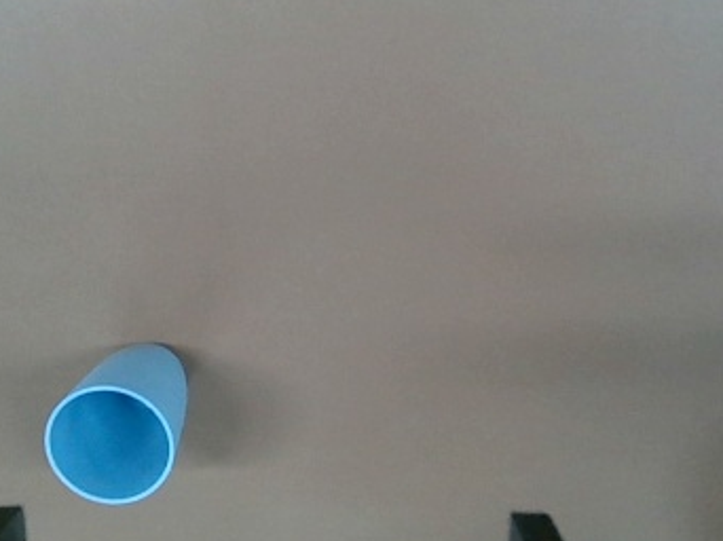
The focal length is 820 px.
The cup @ (115, 432) appears at a camera distance of 56 cm.
The cup @ (115, 432) is approximately 11 cm in width.
